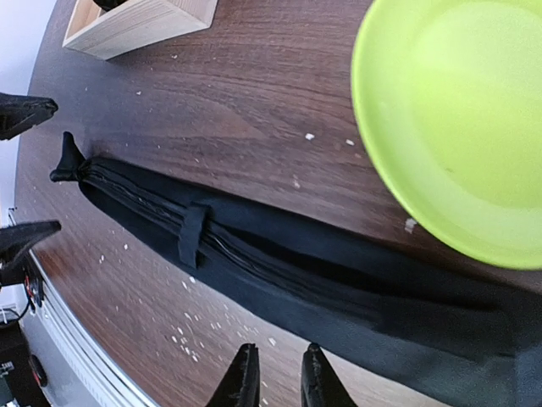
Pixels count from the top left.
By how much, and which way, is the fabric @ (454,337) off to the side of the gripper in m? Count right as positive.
0.082

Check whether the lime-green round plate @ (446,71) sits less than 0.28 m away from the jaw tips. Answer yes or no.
Yes

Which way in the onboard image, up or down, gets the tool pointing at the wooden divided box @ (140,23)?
up

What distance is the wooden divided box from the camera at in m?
0.168

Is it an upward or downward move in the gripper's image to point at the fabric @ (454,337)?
down

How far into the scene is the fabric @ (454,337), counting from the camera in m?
0.105

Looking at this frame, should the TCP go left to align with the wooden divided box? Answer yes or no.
Yes

